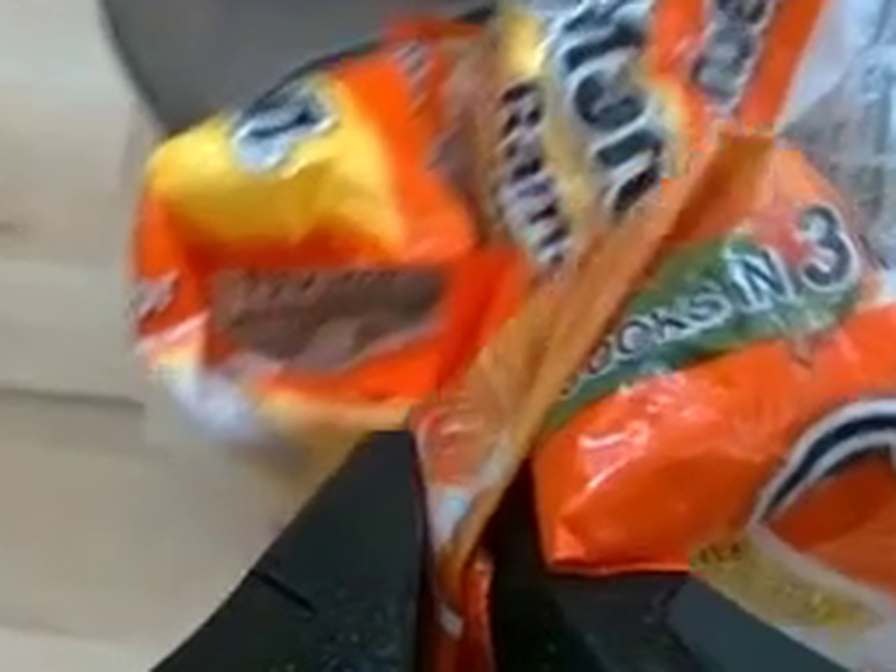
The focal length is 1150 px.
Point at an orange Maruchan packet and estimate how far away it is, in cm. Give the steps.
Pixel: (309, 267)
Endpoints: (133, 253), (471, 224)
Apparent size = sqrt((471 - 133)**2 + (253 - 224)**2) = 339 px
True size ~ 4.8 cm
Depth = focal length * true size / apparent size = 1150 * 4.8 / 339 = 16.3 cm
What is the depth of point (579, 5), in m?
0.144
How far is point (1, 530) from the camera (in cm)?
27.7
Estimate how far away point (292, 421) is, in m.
0.152
